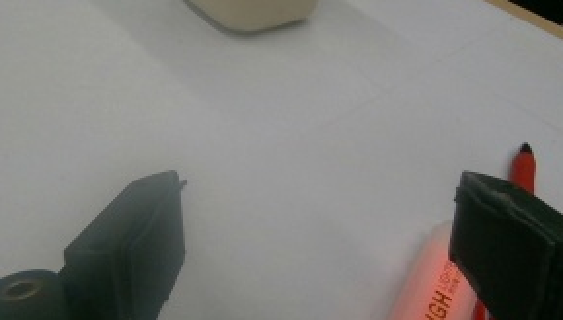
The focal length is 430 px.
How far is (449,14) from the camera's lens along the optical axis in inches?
14.50

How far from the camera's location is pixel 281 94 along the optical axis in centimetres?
24.1

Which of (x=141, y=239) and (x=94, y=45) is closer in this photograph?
(x=141, y=239)

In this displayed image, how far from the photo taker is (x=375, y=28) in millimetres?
324

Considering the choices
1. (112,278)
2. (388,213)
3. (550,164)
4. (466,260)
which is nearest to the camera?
(112,278)

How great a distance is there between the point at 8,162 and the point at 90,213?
0.04 metres

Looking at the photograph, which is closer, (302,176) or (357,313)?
(357,313)

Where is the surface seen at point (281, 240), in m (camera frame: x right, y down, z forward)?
(0.000, 0.033, 0.169)

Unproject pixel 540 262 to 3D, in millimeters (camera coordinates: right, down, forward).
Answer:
(43, 17, 68)

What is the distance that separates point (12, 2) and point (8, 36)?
0.04 metres

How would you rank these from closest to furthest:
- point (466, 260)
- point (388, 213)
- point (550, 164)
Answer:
1. point (466, 260)
2. point (388, 213)
3. point (550, 164)

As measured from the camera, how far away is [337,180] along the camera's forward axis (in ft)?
0.66

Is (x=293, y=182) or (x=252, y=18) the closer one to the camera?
(x=293, y=182)

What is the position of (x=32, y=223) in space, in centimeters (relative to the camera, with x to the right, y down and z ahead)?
(-9.2, 2.3, 15.5)

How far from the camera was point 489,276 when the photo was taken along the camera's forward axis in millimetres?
82

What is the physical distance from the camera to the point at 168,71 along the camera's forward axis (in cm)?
23.8

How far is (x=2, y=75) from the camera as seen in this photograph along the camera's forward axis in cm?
21.1

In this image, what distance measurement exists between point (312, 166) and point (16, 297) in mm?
153

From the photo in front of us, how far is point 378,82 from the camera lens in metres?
0.27

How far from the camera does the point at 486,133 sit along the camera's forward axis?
249mm

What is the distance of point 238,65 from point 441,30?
182mm

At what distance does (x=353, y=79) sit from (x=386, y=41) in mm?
64

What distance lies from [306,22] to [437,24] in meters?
0.12
